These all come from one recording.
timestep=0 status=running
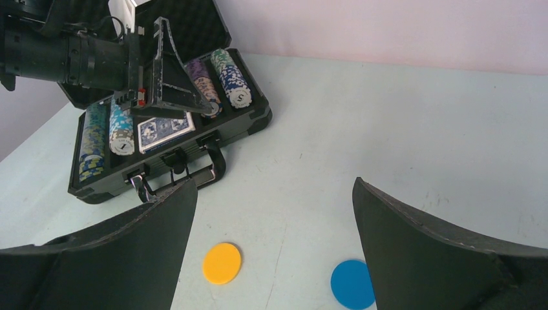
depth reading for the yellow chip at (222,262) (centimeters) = 34.6
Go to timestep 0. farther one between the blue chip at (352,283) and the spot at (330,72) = spot at (330,72)
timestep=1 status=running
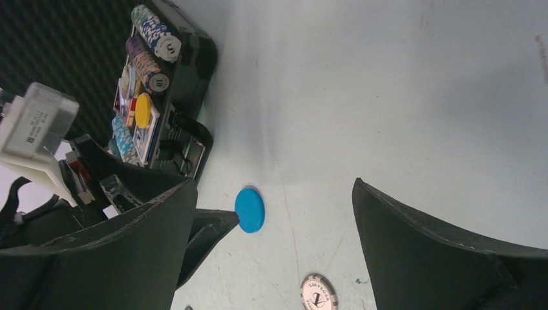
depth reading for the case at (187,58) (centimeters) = 34.4
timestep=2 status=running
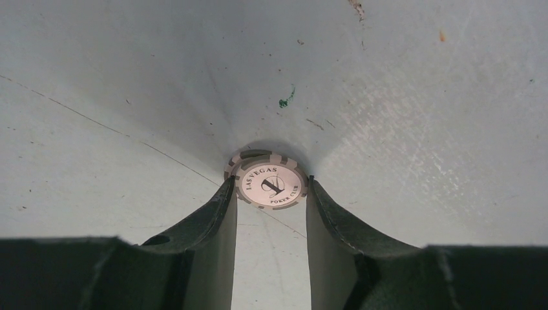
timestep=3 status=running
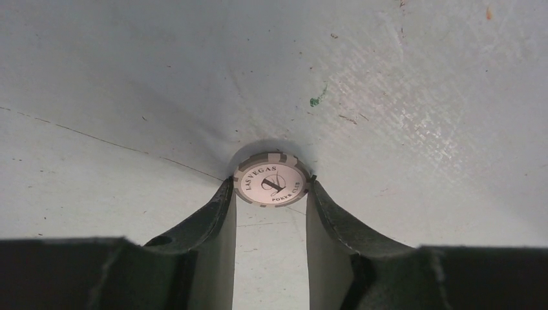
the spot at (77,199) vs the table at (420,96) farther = spot at (77,199)
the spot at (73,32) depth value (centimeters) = 9.3
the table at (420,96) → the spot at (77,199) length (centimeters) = 18.3
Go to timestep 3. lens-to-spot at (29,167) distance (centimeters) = 13.6
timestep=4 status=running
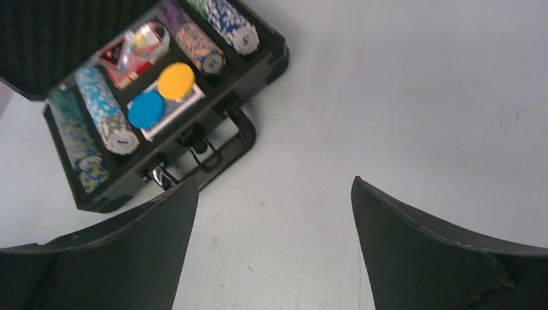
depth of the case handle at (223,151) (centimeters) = 34.9
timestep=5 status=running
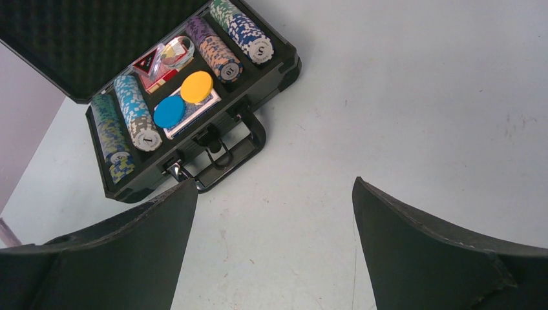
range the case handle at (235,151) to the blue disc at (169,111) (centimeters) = 11.2
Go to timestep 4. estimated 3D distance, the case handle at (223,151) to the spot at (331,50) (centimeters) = 20.2
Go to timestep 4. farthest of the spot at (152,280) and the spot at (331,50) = spot at (331,50)
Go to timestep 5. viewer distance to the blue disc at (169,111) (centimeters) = 39.0
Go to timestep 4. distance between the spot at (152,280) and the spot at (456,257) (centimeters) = 9.2
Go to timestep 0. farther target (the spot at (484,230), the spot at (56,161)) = spot at (56,161)
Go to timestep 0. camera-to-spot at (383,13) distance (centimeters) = 44.9
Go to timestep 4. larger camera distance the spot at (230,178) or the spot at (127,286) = spot at (230,178)
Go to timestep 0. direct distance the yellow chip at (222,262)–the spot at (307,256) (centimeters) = 10.7
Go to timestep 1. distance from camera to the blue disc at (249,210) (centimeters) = 31.5
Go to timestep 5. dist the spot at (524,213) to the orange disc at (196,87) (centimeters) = 39.9
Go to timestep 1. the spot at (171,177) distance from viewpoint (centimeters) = 29.9
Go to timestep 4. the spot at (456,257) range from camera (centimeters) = 6.4
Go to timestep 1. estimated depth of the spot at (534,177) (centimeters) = 14.2
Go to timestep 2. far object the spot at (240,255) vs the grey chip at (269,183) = spot at (240,255)
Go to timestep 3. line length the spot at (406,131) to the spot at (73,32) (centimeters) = 13.7
